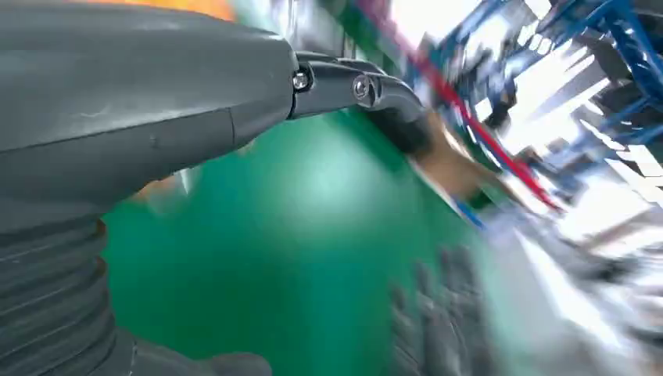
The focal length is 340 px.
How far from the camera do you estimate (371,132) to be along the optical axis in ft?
2.747

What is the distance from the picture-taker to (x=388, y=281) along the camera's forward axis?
48.9cm

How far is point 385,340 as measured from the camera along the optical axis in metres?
0.402
